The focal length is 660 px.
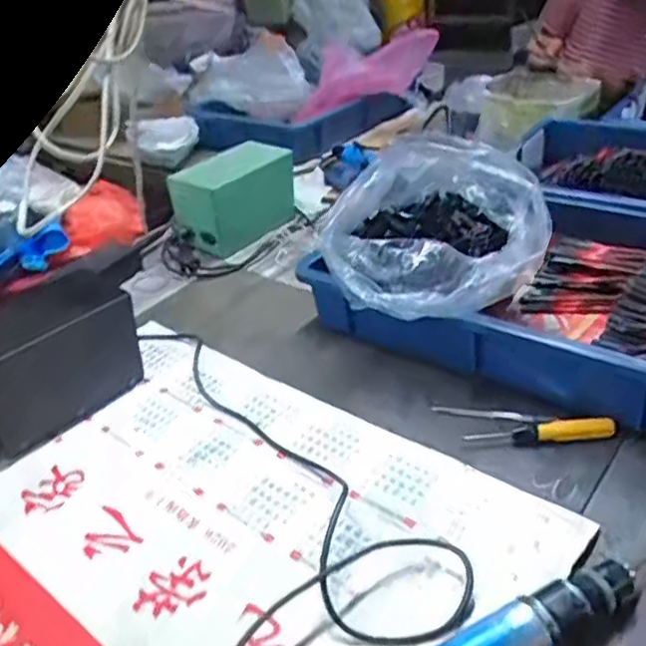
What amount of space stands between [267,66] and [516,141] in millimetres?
552

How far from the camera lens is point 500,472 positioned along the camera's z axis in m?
0.532

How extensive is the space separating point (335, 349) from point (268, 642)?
0.327 m

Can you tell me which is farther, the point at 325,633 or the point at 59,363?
the point at 59,363

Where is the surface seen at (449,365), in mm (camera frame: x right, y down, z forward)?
(120, 40, 630)

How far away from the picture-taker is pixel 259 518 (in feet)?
1.721

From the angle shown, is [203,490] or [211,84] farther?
[211,84]

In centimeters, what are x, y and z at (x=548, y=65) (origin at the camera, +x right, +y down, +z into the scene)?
(59.0, -67.3, 172.5)

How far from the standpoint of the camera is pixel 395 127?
138.6cm

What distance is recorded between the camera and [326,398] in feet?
2.112

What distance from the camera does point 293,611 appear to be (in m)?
0.447

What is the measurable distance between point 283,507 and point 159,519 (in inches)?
4.04

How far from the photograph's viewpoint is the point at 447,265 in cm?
63.3

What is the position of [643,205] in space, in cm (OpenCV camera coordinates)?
(36.8, -13.4, 75.8)

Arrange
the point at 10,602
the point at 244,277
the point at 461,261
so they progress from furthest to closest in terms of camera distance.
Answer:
the point at 244,277
the point at 461,261
the point at 10,602

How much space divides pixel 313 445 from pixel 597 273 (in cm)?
38.2

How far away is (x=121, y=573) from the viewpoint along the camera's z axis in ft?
1.620

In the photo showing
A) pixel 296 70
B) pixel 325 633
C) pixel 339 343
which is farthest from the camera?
pixel 296 70

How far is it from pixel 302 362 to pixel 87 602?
12.18 inches

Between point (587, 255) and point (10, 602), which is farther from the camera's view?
point (587, 255)

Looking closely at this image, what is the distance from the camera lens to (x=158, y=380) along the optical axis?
2.291ft

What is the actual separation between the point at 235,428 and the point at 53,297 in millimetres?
222

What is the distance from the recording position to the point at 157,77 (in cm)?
145.5
